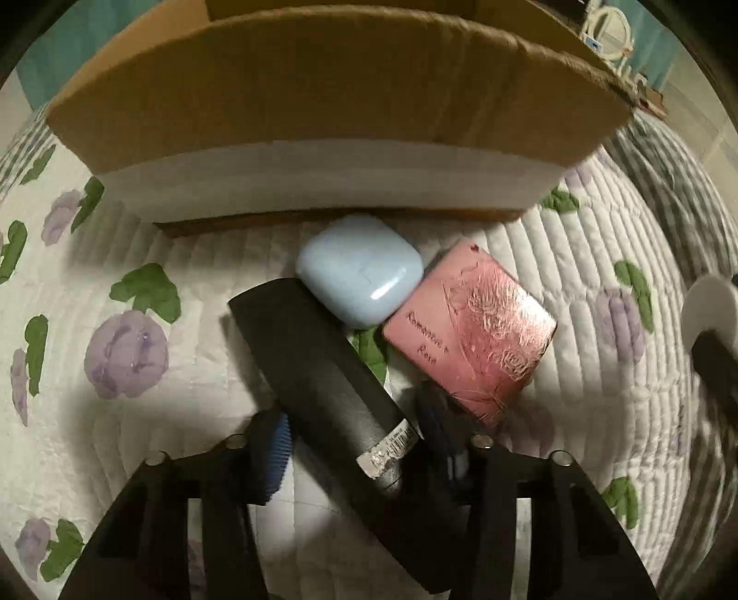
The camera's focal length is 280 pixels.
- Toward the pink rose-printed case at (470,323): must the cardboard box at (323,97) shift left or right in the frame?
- right
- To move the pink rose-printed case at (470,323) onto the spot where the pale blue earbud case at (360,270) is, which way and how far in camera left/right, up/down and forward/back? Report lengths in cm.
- left: 5.0 centimetres, up: 2.2 centimetres and back: 0.5 centimetres
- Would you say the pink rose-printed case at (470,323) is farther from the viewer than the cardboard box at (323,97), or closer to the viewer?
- farther
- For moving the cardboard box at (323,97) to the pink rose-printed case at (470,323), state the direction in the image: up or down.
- down
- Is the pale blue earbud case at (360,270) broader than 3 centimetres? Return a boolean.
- true
